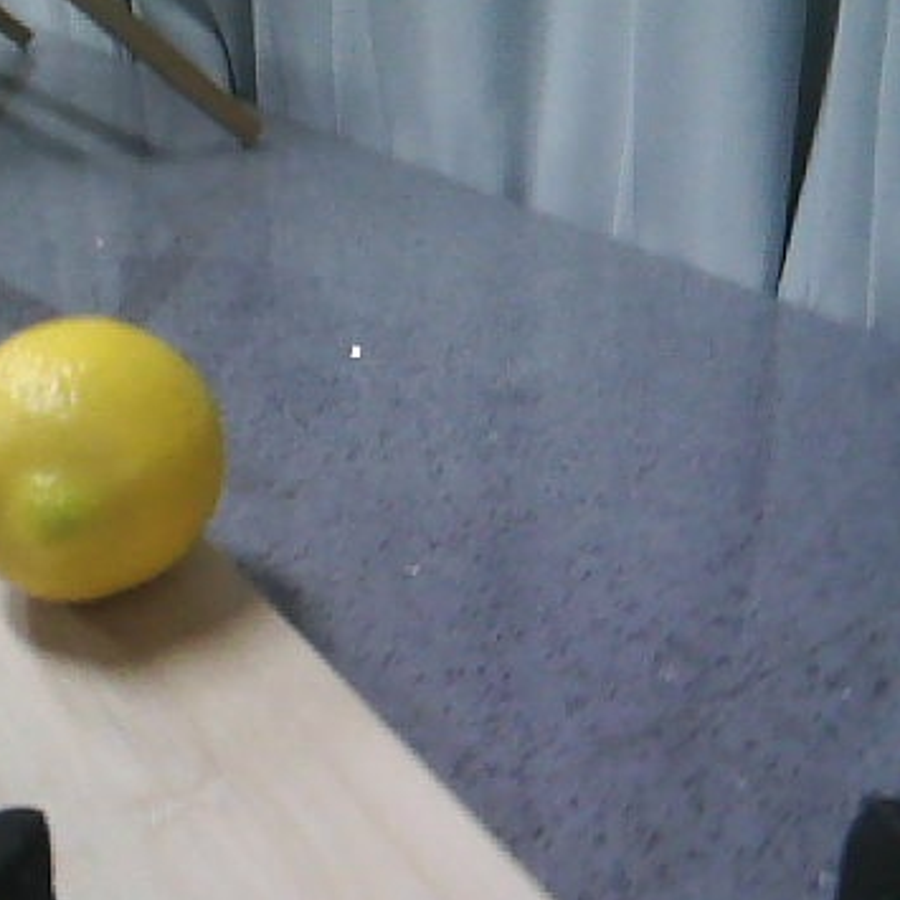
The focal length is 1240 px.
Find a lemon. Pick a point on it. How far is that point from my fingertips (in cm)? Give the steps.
Where the fingertips would meet: pixel (472, 890), depth ≈ 11.7 cm
Lemon: pixel (77, 439), depth ≈ 26.8 cm
Ahead = object depth − fingertip depth = 26.8 − 11.7 = 15.1 cm
Right of the fingertips ≈ -8.4 cm
Down from the fingertips ≈ -5.6 cm
Distance = √(ahead² + right² + down²) = √(15.1² + (-8.4)² + (-5.6)²) = 18.2 cm
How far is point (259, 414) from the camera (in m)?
0.46
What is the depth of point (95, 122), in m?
0.88
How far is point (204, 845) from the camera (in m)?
0.24
